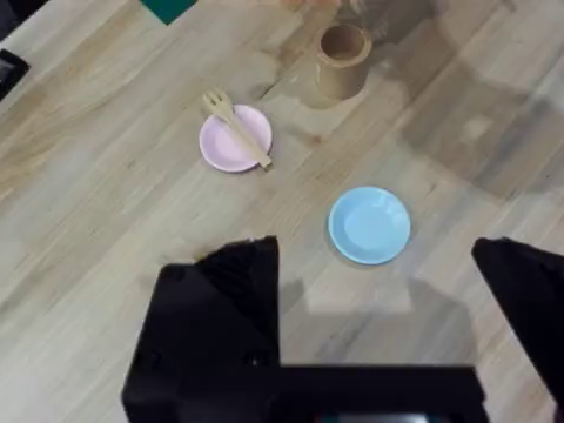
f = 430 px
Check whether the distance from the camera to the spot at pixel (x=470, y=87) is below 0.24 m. No
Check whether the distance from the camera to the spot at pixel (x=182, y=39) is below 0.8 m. Yes
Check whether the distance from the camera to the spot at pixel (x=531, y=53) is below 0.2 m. No
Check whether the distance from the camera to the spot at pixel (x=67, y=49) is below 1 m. Yes
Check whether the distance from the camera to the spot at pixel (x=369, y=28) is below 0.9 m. Yes
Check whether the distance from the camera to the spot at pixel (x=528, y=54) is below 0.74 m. Yes
